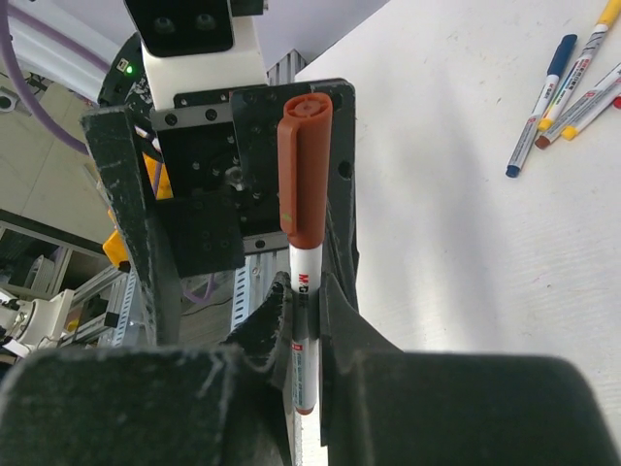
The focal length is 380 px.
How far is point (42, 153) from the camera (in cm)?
248.5
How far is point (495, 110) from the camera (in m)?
0.371
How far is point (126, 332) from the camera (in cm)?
73.5
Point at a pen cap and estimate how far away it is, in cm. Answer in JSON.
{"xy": [305, 126], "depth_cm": 9.2}
